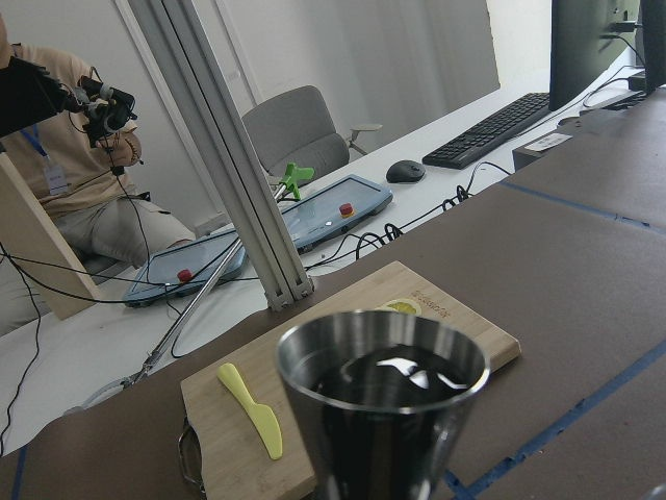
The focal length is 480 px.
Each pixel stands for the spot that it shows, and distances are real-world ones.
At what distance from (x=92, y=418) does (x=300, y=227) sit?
0.61 metres

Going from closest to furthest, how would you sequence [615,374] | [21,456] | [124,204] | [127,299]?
[615,374] < [21,456] < [127,299] < [124,204]

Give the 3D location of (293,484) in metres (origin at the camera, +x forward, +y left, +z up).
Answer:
(0.423, 0.035, -0.203)

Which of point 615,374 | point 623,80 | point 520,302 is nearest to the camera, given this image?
point 615,374

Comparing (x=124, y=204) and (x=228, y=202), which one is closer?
(x=228, y=202)

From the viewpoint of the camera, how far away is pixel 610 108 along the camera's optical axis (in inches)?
40.70

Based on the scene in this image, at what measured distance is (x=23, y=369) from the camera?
1030 mm

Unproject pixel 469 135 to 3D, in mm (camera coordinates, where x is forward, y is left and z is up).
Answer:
(1286, -362, 310)

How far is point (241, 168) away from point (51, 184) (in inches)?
45.86

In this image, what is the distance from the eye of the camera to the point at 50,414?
859 mm

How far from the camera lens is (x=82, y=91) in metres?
1.10

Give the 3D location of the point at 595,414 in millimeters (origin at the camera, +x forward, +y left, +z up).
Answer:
(405, -220, -135)

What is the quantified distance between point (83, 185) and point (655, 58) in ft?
5.07

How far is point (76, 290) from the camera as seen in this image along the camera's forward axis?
116.3 centimetres

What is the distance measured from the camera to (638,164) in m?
0.72

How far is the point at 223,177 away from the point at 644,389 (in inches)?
19.27

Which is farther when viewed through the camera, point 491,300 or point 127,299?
point 127,299

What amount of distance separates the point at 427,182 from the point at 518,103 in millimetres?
446

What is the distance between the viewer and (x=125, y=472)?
526 mm

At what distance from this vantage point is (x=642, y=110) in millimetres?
870

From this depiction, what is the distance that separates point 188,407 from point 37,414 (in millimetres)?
495

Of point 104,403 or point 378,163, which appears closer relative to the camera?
point 104,403

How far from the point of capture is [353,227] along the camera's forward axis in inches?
42.40
